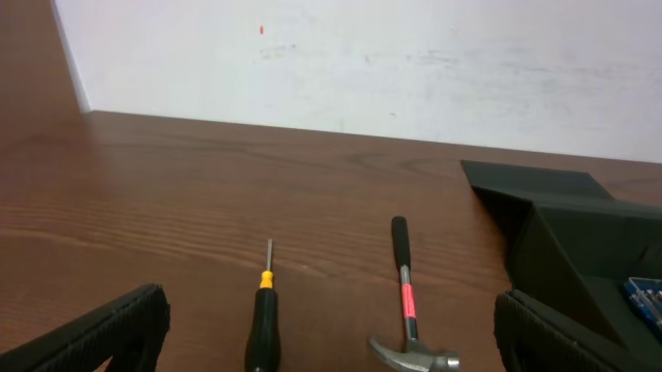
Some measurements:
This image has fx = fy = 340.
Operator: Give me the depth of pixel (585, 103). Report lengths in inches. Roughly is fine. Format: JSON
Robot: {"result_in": 21}
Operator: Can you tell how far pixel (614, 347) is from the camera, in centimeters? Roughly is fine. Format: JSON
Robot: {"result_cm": 6}
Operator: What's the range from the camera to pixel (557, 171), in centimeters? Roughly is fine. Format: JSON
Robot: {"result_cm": 53}
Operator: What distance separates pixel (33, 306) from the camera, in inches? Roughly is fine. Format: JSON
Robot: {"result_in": 11}
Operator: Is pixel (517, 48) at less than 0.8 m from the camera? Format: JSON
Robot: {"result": true}
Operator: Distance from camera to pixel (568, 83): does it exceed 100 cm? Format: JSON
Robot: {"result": false}
